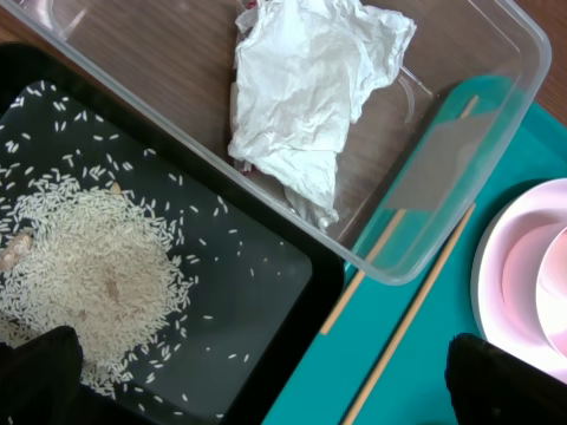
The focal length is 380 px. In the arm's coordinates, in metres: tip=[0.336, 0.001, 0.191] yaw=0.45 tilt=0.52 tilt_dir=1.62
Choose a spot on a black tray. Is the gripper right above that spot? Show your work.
Black tray: at (289, 299)
Spot straight below the gripper: (209, 262)
Error right in the image ≈ 0.063 m
Error up in the image ≈ -0.029 m
Image right, in the arm's axes = (cos(yaw), sin(yaw)) = (cos(0.45), sin(0.45)) = (0.900, 0.435)
Image up, in the arm's axes = (-sin(yaw), cos(yaw)) = (-0.435, 0.900)
Move = error right * image right + error up * image up = 0.063 * (0.900, 0.435) + (-0.029) * (-0.435, 0.900) = (0.069, 0.001) m
New position = tip + move = (0.336, 0.001) + (0.069, 0.001) = (0.405, 0.002) m
Distance to move = sqrt(0.069^2 + 0.001^2) = 0.069 m
Lined up (within 0.02 m)? 0.069 >= 0.02, so no
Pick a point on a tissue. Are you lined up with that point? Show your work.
Tissue: at (320, 48)
Spot straight below the gripper: (209, 262)
Error right in the image ≈ 0.069 m
Error up in the image ≈ 0.148 m
Image right, in the arm's axes = (cos(yaw), sin(yaw)) = (cos(0.45), sin(0.45)) = (0.900, 0.435)
Image up, in the arm's axes = (-sin(yaw), cos(yaw)) = (-0.435, 0.900)
Move = error right * image right + error up * image up = 0.069 * (0.900, 0.435) + 0.148 * (-0.435, 0.900) = (-0.002, 0.163) m
New position = tip + move = (0.336, 0.001) + (-0.002, 0.163) = (0.334, 0.164) m
Distance to move = sqrt((-0.002)^2 + 0.163^2) = 0.163 m
Lined up (within 0.02 m)? 0.163 >= 0.02, so no
